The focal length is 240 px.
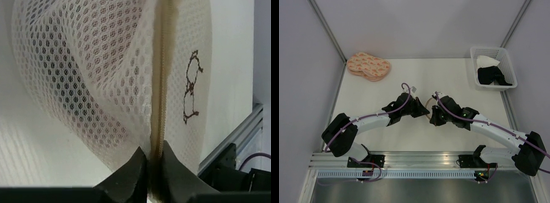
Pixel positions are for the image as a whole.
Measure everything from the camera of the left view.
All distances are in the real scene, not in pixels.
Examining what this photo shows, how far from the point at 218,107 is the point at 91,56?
1.198ft

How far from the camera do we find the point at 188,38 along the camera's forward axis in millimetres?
160

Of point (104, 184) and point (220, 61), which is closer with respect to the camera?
point (104, 184)

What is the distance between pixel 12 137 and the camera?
7.64 inches

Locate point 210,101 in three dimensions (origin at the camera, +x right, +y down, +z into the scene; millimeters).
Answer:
(135, 0, 427)

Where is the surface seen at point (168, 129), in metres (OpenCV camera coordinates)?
(0.022, 0.019, 0.156)

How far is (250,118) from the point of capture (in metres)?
0.593

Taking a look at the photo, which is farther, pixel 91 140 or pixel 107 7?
pixel 91 140

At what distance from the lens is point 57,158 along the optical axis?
22.3cm

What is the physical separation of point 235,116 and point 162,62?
45.8 centimetres

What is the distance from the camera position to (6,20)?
0.183m

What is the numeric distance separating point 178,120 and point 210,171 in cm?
31.7

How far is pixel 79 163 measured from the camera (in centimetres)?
24.0

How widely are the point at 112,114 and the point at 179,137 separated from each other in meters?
0.059

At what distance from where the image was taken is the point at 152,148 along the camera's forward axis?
0.116m

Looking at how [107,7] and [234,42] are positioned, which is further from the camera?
[234,42]

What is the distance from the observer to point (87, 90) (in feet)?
0.498
